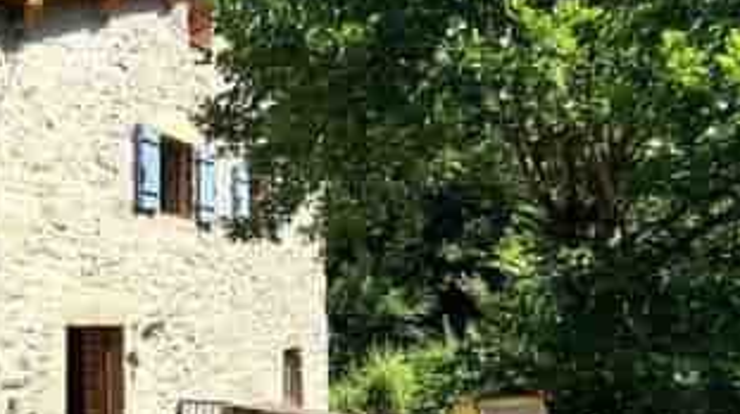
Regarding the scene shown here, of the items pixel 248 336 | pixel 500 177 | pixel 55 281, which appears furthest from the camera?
pixel 248 336

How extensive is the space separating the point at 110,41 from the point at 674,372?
7081 millimetres

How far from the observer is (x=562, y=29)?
3643mm

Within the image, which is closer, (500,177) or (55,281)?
(500,177)

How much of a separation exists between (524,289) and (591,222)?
0.67 meters

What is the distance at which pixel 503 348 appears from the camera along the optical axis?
4.61m

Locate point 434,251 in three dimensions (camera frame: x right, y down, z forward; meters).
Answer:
(0.41, 0.33, 5.53)

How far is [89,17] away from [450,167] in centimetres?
540

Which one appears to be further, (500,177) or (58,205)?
(58,205)

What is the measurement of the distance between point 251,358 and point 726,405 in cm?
803

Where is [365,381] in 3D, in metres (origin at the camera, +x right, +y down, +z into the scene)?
(-0.17, 3.32, 14.14)

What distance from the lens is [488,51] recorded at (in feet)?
12.7

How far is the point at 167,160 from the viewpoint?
32.7ft

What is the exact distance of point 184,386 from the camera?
9.46 m

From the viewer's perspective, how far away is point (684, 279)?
13.5 feet

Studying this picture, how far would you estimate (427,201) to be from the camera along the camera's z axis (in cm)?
554

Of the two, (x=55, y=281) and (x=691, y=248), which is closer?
(x=691, y=248)

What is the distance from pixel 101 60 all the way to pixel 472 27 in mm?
5721

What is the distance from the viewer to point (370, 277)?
5.92 m

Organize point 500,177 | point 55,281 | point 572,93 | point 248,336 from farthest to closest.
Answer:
1. point 248,336
2. point 55,281
3. point 500,177
4. point 572,93

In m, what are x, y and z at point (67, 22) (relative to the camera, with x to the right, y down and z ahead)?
(-3.46, -2.13, 8.09)

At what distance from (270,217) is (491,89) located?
2146 mm

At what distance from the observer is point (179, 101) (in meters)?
9.77
